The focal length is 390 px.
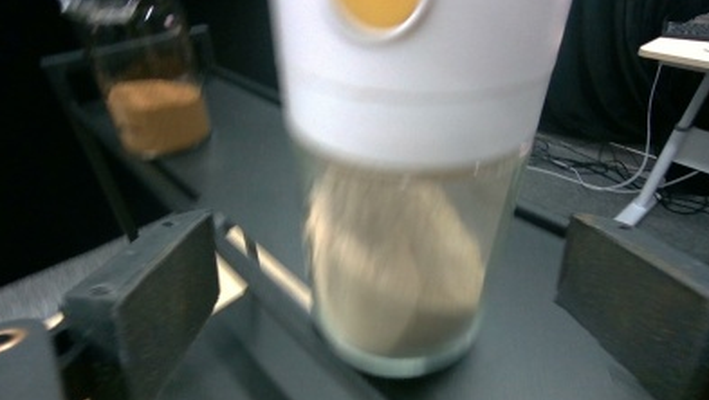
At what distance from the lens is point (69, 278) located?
3.845ft

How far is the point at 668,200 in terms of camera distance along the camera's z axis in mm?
1712

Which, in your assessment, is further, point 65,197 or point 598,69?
point 598,69

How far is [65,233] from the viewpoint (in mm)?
1105

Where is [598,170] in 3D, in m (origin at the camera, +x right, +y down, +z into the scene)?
(1.174, -0.143, 1.883)

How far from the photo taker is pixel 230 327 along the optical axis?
18.93 inches

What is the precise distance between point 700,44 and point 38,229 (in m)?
2.322

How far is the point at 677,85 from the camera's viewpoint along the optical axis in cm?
170.1

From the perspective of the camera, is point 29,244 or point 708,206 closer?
point 29,244

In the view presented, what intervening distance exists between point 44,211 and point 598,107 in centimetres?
221.7

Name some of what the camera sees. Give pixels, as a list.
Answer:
- white-lidded jar [408,208]

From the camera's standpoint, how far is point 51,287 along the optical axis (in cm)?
114.4

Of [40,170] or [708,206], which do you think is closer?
[40,170]

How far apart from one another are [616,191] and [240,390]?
6.184ft

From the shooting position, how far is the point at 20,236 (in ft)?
3.407

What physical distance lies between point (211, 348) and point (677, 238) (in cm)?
177.1

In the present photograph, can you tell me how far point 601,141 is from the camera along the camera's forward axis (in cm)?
195.4

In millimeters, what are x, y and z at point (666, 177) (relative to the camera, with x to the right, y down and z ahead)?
(1439, -104, 1799)
